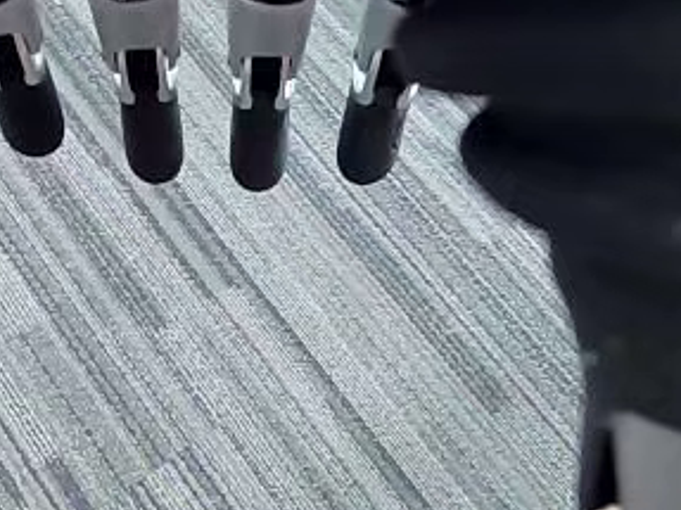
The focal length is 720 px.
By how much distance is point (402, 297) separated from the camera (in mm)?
649

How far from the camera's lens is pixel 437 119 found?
76.4 cm

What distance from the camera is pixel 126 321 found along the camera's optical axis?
554mm

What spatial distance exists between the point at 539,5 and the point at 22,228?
0.58 meters

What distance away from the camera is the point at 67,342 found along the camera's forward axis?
52.8 centimetres

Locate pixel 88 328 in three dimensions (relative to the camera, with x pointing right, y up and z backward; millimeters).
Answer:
(-197, -57, -541)

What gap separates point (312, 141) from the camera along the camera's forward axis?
0.70 metres

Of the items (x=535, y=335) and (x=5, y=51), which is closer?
(x=5, y=51)

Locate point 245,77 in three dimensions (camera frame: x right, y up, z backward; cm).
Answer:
(-2.2, 4.0, -16.5)

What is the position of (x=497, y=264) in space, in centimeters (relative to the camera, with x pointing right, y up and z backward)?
(14.2, -1.0, -69.7)

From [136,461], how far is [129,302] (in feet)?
0.42

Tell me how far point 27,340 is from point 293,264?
0.23 meters

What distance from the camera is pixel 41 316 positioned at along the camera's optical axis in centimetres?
53.2

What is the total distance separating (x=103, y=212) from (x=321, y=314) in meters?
0.21

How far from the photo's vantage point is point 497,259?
2.299ft

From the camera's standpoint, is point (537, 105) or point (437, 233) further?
point (437, 233)

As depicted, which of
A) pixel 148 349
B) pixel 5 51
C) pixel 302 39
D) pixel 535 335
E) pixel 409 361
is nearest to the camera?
pixel 5 51

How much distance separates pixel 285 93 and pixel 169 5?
0.147ft

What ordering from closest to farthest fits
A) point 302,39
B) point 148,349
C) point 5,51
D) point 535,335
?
point 5,51
point 302,39
point 148,349
point 535,335

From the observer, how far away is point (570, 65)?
50mm

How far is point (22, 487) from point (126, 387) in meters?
0.10

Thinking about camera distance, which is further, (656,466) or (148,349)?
(148,349)

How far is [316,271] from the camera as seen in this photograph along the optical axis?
24.91 inches
